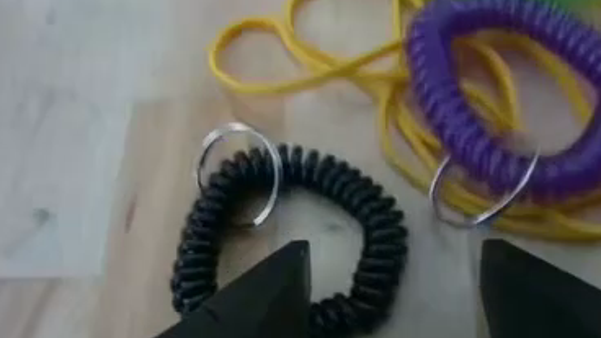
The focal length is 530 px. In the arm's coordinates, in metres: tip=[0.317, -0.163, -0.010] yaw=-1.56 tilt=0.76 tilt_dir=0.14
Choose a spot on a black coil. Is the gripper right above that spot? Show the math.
Black coil: pixel (348, 315)
Where the gripper would land: (399, 259)
Error right in the picture ≈ -0.011 m
Error up in the picture ≈ -0.011 m
Picture right, in the arm's axes = (cos(yaw), sin(yaw)) = (cos(-1.56), sin(-1.56)) = (0.011, -1.000)
Picture up, in the arm's axes = (-sin(yaw), cos(yaw)) = (1.000, 0.011)
Move = error right × picture right + error up × picture up = -0.011 × (0.011, -1.000) + (-0.011) × (1.000, 0.011) = (-0.011, 0.011) m
Goal = tip + move = (0.317, -0.163) + (-0.011, 0.011) = (0.306, -0.152) m
Distance to move = √((-0.011)² + 0.011²) = 0.016 m
Lined up (within 0.02 m)? 0.016 < 0.02, so yes
